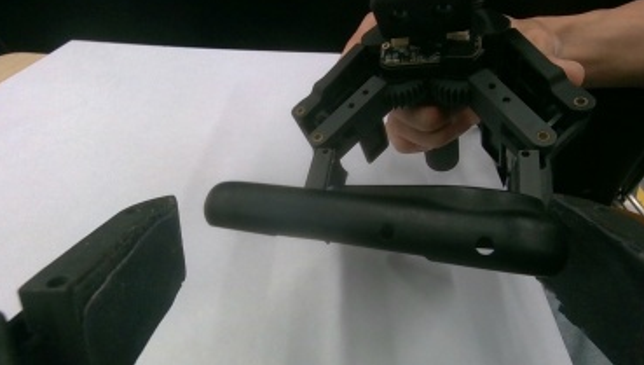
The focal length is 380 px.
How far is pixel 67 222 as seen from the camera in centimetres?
25.3

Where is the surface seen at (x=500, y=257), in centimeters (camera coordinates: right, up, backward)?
(3.8, -1.6, -8.0)

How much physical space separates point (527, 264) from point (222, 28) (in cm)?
100.2

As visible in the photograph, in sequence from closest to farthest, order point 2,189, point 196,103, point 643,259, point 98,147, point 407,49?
point 643,259 < point 407,49 < point 2,189 < point 98,147 < point 196,103

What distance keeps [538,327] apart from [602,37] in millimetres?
224

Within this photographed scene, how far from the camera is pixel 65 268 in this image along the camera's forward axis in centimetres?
6.1

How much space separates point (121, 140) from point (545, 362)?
34.4 centimetres

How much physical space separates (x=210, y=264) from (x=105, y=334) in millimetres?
173

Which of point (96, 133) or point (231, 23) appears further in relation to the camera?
point (231, 23)

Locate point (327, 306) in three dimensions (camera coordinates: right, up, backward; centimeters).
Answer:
(0.3, -6.9, -21.1)

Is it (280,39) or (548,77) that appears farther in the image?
(280,39)

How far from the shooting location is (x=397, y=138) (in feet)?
0.78

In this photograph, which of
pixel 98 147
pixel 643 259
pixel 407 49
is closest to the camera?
pixel 643 259

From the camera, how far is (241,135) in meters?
0.34

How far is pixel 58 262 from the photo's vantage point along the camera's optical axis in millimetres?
63

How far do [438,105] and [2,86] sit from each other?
0.45m

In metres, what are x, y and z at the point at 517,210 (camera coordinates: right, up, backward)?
(0.042, -0.006, -0.081)

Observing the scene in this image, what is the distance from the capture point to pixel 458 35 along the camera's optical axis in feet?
0.57

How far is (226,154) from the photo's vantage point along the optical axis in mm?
317

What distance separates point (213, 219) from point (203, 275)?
149mm

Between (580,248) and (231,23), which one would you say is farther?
(231,23)

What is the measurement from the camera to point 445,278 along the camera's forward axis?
8.96 inches

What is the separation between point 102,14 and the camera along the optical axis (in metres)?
1.01
